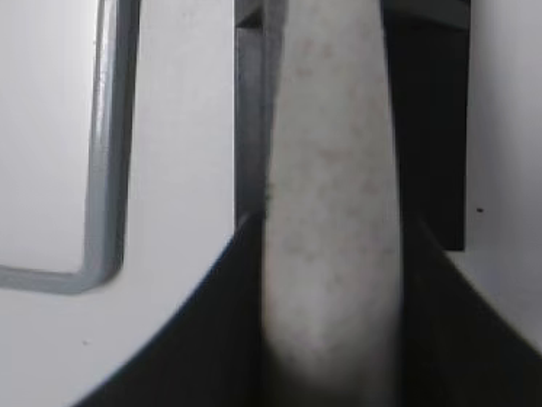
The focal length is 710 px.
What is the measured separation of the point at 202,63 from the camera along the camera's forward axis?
9.58 inches

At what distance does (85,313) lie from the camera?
0.881ft

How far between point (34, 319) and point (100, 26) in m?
0.108

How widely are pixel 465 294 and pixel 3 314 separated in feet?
0.717

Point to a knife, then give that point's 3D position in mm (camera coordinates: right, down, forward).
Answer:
[329,93], at (7, -14, 91)

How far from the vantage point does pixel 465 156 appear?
0.234 meters

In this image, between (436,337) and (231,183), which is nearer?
(436,337)

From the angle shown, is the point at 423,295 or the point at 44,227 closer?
the point at 423,295

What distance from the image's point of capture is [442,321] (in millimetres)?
86

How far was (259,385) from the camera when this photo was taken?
3.68 inches

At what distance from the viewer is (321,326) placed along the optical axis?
8.3cm

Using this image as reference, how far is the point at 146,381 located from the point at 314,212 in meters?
0.026

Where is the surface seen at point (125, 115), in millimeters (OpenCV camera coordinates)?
(-50, -30, 249)

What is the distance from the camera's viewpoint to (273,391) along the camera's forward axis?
3.43 inches

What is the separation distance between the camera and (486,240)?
24.2cm

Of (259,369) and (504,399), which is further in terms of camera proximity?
(259,369)

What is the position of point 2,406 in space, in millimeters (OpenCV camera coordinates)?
(-96, 72, 281)
